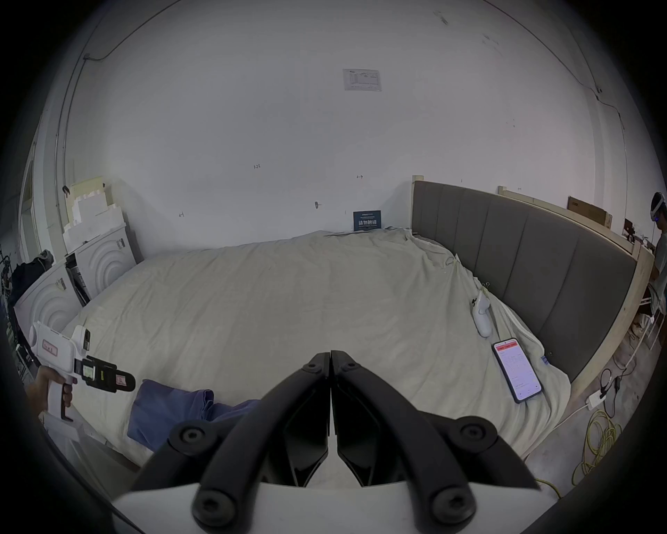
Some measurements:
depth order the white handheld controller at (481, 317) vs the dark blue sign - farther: dark blue sign
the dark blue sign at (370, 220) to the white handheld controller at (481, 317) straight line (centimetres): 93
